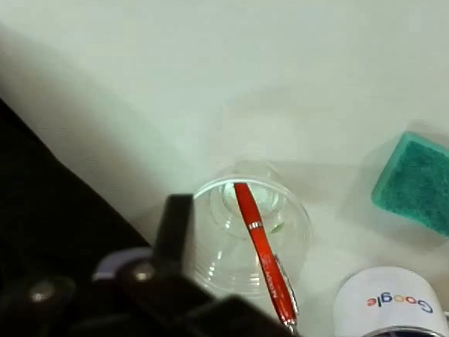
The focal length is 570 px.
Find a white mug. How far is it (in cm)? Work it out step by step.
Location: (385, 300)
Edge pixels: (335, 302), (439, 302)
Apparent size = 439 - 335 = 104 px
True size ≈ 8.1 cm
Distance = focal length * true size / apparent size = 570 * 8.1 / 104 = 44.4 cm
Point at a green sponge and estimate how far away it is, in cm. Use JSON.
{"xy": [436, 187], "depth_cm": 42.5}
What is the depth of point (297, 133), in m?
0.436
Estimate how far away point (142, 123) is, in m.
0.441
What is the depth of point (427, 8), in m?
0.394
